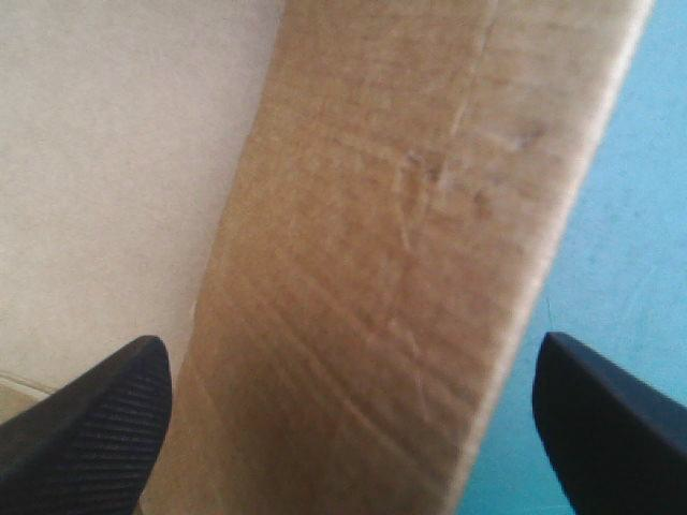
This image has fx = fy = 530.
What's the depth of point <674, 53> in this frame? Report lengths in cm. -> 16.8
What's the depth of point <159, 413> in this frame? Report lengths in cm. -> 11.5
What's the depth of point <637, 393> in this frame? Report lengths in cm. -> 9.1
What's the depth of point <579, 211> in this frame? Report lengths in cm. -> 17.8
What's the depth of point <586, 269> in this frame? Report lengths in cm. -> 18.0
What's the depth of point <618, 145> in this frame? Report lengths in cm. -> 17.4
